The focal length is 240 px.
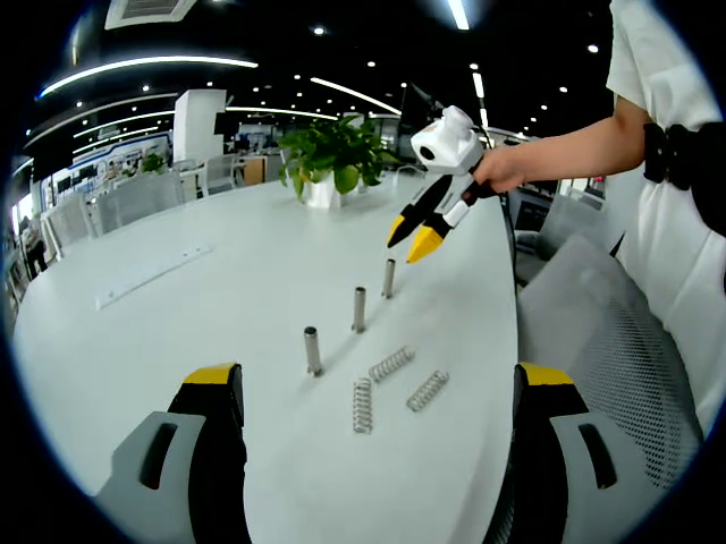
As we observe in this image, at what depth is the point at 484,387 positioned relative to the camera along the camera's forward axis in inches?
8.28

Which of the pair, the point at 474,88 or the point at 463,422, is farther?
the point at 474,88

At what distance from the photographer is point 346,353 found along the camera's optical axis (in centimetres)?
24.7

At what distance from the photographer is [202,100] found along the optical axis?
11.362 ft

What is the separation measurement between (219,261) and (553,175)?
566mm

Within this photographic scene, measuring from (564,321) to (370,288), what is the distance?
11.34 inches

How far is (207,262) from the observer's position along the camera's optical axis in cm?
38.0

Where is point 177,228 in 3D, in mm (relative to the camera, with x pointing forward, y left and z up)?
(524, 572, 109)

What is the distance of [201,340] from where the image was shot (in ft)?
0.731

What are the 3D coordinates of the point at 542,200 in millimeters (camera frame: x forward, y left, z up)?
(2274, -2024, 783)

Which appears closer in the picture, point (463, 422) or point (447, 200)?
point (463, 422)

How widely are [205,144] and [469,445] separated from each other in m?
6.261

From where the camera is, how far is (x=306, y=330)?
0.194 metres

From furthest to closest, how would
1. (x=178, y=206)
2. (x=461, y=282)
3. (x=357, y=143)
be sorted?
(x=178, y=206) > (x=357, y=143) > (x=461, y=282)

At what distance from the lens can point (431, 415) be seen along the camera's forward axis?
0.602 ft

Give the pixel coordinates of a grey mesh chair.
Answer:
(601, 329)

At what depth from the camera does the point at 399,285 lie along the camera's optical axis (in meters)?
0.378

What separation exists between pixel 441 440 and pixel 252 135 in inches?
273.66

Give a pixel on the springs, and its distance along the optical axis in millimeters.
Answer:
(391, 363), 234 millimeters
